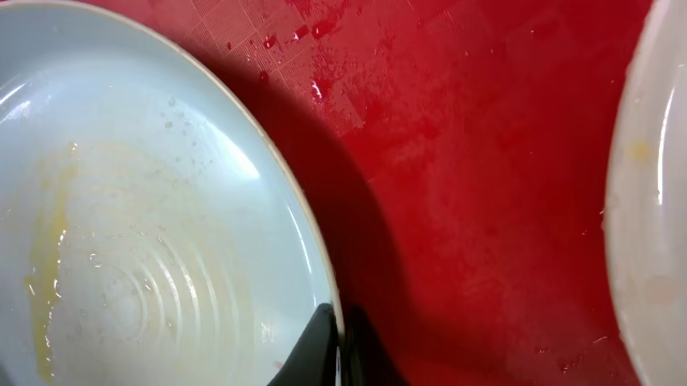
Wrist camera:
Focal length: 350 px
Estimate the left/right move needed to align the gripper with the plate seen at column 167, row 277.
Left by 6 centimetres.
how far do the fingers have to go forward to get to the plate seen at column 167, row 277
2 centimetres.
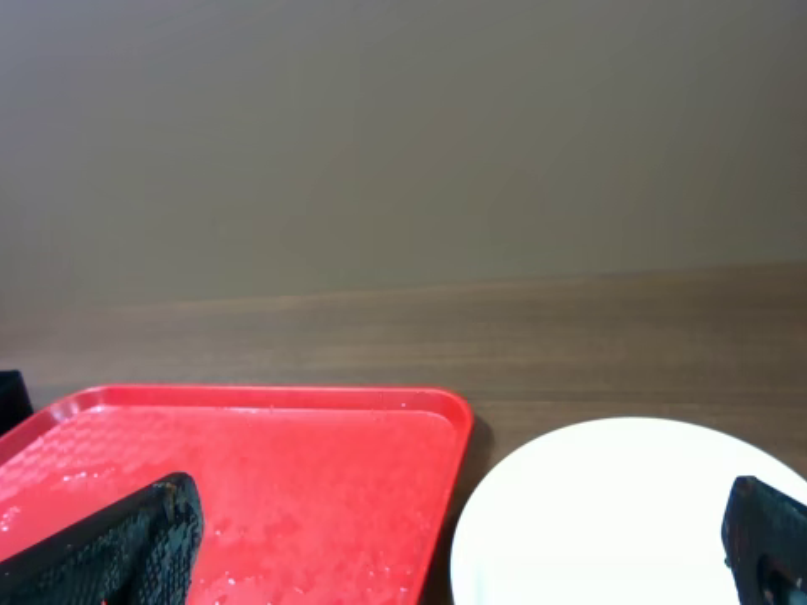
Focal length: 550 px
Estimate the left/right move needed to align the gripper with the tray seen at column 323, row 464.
Left by 10 centimetres.
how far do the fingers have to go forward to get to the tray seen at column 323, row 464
23 centimetres.
